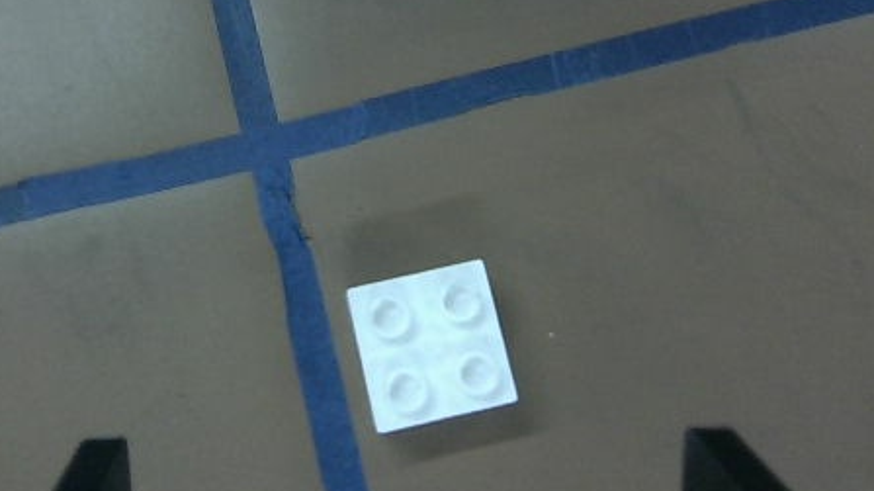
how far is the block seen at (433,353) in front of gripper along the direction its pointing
~43 millimeters

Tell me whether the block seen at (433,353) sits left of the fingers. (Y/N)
N

